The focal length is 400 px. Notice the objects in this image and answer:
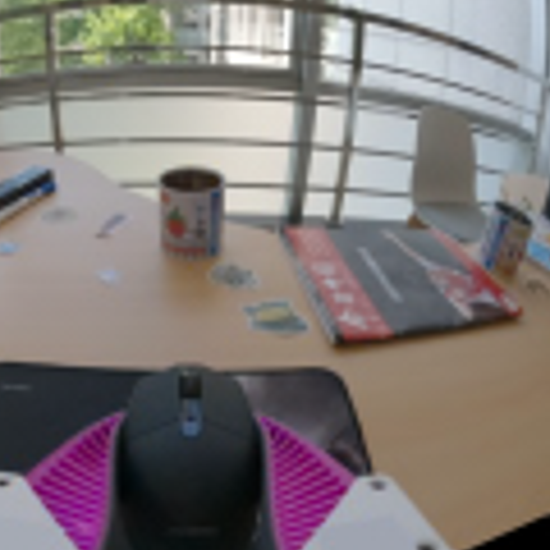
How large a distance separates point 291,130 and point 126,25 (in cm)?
86.5

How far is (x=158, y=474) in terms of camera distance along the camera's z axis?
108mm

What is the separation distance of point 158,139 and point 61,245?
1.315 metres

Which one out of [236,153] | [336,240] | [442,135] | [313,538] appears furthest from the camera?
[236,153]

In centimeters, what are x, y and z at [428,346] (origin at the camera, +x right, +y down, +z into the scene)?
(15.7, 7.0, 37.9)

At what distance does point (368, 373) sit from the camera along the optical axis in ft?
1.116

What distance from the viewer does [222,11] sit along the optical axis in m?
1.399

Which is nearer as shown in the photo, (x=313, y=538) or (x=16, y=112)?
(x=313, y=538)

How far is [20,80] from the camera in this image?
137.8cm

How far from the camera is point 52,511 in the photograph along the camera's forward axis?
0.239ft

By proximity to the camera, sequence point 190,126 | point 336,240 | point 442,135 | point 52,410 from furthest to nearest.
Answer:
point 190,126 → point 442,135 → point 336,240 → point 52,410

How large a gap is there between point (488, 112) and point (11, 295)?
230.4cm

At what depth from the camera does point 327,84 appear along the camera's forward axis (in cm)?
165.1

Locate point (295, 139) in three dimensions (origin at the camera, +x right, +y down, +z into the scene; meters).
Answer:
(0.112, -0.612, 1.768)

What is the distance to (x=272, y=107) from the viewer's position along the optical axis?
1686 mm

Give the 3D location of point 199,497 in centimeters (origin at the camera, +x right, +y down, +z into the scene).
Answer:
(-2.0, 6.8, 10.7)

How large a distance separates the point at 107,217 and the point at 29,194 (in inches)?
5.93

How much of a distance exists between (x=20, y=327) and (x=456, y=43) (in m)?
2.043

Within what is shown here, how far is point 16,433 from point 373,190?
6.153 feet

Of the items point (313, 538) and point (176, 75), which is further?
point (176, 75)

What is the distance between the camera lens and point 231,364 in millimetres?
328

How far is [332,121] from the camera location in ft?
5.755
